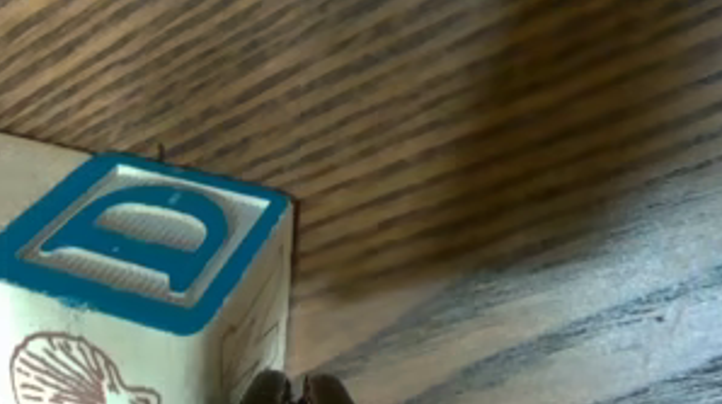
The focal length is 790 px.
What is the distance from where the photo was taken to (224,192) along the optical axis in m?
0.103

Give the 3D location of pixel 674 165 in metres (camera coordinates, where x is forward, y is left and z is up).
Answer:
(0.089, -0.034, 0.004)

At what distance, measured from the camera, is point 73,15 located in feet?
0.327

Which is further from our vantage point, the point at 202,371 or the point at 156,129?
the point at 156,129

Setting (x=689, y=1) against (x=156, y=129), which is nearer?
(x=689, y=1)

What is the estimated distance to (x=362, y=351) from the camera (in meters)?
0.114

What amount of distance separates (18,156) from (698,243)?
0.088m

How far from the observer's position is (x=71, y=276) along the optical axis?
0.086m

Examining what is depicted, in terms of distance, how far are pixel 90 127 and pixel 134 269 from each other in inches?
1.15

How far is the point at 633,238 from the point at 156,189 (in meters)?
0.059

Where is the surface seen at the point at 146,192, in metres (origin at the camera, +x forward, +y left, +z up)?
(0.101, 0.028, 0.001)

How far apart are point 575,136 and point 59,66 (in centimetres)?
6.8

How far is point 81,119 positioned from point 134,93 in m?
0.011

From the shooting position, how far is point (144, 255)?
0.091m

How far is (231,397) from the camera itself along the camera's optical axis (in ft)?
0.309

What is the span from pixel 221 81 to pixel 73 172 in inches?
0.97

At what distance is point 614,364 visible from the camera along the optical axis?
10.4 centimetres

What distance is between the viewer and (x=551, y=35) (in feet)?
0.280

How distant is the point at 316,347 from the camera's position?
116 mm

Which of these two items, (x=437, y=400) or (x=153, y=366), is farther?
(x=437, y=400)

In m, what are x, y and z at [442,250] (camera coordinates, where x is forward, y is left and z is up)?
(0.103, -0.010, -0.006)
